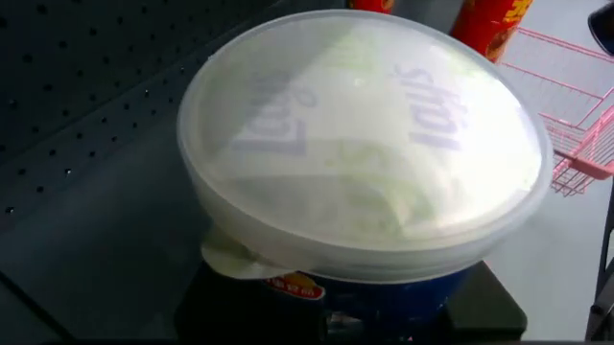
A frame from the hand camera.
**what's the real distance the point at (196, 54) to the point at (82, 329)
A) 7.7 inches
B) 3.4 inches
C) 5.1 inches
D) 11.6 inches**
D

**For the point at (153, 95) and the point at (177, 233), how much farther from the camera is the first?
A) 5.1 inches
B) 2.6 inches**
B

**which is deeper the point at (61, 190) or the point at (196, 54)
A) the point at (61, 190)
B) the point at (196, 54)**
B

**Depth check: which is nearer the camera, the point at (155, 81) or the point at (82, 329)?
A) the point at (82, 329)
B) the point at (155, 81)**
A

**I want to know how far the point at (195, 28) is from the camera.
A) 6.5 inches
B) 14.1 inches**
B

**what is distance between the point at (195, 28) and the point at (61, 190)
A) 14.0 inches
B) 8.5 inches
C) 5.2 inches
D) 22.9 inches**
B

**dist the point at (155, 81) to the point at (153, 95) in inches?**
0.6 inches.

